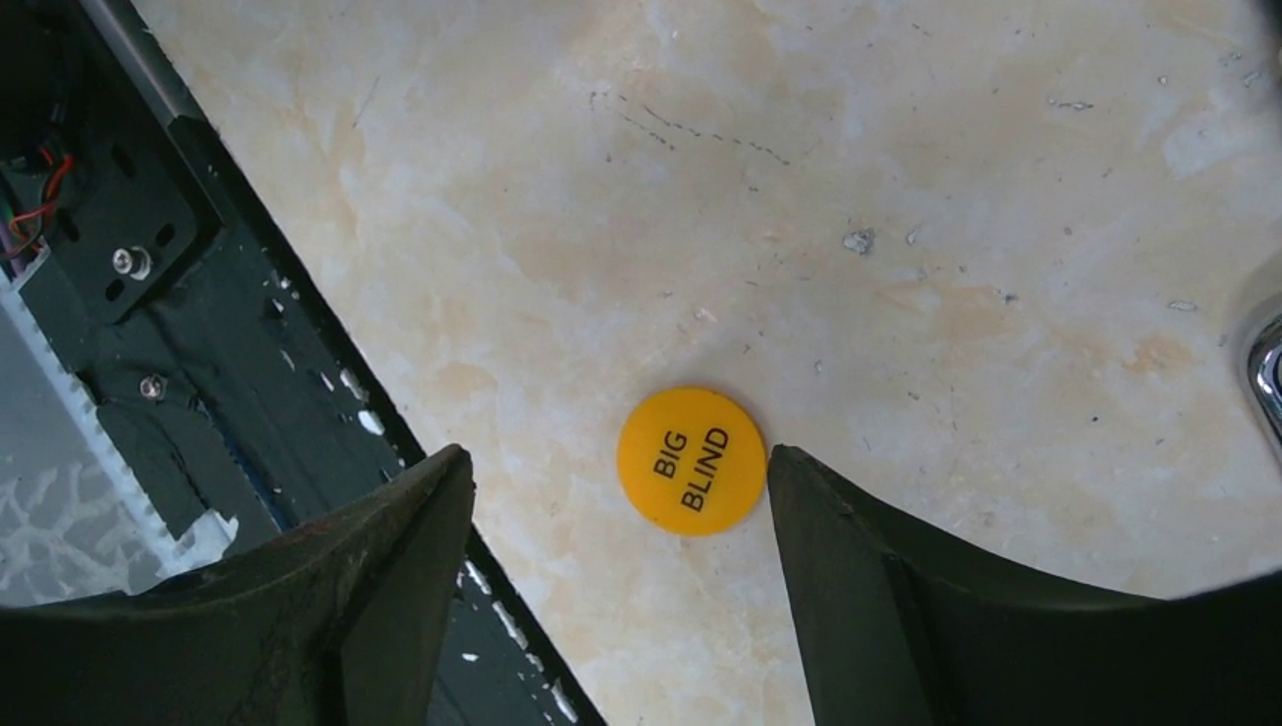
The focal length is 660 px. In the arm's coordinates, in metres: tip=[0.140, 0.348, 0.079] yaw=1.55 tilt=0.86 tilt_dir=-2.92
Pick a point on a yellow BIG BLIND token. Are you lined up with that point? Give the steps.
Yellow BIG BLIND token: pixel (691, 460)
Spot straight below the gripper: (680, 423)
Error right in the picture ≈ 0.004 m
Error up in the picture ≈ -0.011 m
Picture right, in the arm's axes = (cos(yaw), sin(yaw)) = (cos(1.55), sin(1.55)) = (0.021, 1.000)
Picture up, in the arm's axes = (-sin(yaw), cos(yaw)) = (-1.000, 0.021)
Move = error right × picture right + error up × picture up = 0.004 × (0.021, 1.000) + (-0.011) × (-1.000, 0.021) = (0.011, 0.004) m
Goal = tip + move = (0.140, 0.348) + (0.011, 0.004) = (0.151, 0.352) m
Distance to move = √(0.011² + 0.004²) = 0.012 m
Lined up (within 0.02 m)? 0.012 < 0.02, so yes
